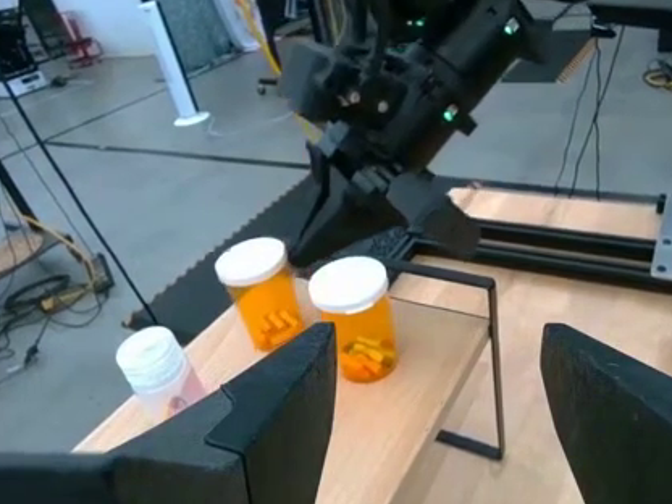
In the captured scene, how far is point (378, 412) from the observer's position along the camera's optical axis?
29.4 centimetres

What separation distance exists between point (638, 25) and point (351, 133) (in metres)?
1.030

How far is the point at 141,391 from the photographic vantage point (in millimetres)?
295

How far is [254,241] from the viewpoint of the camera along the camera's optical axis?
0.352 metres

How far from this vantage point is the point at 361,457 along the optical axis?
272mm

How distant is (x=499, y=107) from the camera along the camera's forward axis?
3292 millimetres

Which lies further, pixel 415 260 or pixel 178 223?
pixel 178 223

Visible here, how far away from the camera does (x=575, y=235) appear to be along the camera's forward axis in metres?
0.604

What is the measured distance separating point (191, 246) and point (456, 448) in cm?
233.1

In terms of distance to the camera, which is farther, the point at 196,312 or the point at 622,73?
the point at 622,73

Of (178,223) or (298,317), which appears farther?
(178,223)

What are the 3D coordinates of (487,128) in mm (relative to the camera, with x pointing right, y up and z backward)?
(901, 734, -3049)

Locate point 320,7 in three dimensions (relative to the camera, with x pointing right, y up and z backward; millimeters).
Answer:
(-108, 1886, -4093)

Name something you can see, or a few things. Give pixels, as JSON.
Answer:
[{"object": "small clear bottle", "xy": [155, 364]}]

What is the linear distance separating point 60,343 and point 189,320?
53.7 cm

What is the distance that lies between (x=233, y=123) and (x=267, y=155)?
83.5 centimetres

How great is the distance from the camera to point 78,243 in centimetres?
267.9

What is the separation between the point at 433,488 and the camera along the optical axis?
400 millimetres
